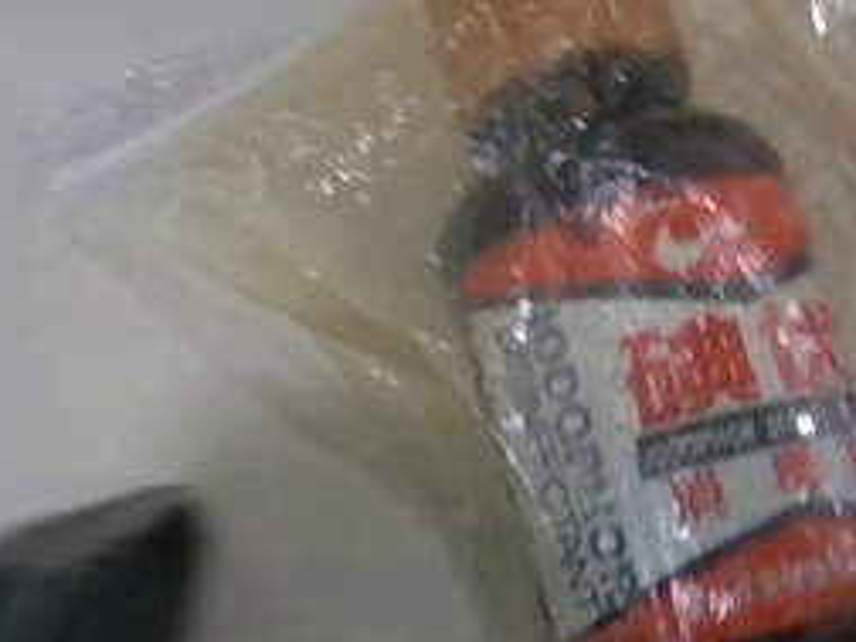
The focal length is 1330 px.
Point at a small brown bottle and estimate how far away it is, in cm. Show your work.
Position in the image: (691, 443)
Edge pixels: (467, 338), (807, 242)
Size in pixels = √((807 − 467)² + (338 − 242)²) = 353 px
True size ≈ 2.5 cm
Distance = focal length × true size ÷ size in pixels = 1330 × 2.5 ÷ 353 = 9.4 cm
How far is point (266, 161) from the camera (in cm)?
10.4
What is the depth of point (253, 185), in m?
0.104
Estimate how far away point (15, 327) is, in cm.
10.1
